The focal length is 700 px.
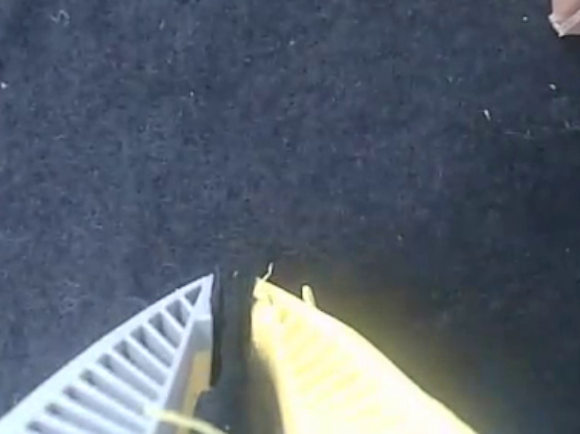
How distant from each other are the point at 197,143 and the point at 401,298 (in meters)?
0.05

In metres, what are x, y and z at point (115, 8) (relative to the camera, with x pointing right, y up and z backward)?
(-0.035, 0.042, -0.138)

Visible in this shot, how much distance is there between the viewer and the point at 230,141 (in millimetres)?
137

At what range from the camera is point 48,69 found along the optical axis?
13.9cm

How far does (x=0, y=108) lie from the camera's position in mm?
139

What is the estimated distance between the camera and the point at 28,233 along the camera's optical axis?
0.14 metres

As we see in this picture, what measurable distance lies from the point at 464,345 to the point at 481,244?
0.02 metres

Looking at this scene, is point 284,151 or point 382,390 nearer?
point 382,390

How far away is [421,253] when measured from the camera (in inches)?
5.35

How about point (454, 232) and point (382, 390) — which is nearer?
point (382, 390)

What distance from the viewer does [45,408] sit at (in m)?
0.09

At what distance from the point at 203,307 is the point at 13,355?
0.165 feet

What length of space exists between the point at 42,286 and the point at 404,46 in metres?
0.09

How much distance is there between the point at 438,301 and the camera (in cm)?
13.6

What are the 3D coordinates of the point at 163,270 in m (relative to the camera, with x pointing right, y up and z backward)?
(-0.025, -0.011, -0.138)

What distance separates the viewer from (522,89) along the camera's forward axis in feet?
0.45

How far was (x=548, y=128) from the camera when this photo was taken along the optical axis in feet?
0.44

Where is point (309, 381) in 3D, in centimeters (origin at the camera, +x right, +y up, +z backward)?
(0.3, -2.3, -10.0)

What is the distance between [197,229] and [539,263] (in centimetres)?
6.6

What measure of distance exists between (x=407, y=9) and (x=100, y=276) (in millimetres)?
80
